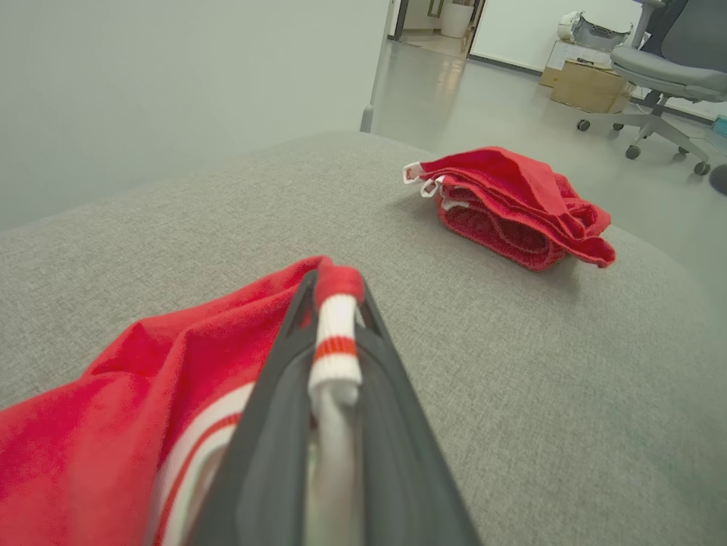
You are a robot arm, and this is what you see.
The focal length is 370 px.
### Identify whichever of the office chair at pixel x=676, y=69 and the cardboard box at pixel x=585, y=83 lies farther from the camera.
the cardboard box

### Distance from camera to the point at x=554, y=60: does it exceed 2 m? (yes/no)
yes

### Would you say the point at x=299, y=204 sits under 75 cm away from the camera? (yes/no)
yes

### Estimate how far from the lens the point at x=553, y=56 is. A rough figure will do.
approximately 325 cm

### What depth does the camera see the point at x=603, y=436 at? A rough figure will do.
approximately 20 cm

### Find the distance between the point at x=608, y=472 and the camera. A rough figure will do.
approximately 18 cm

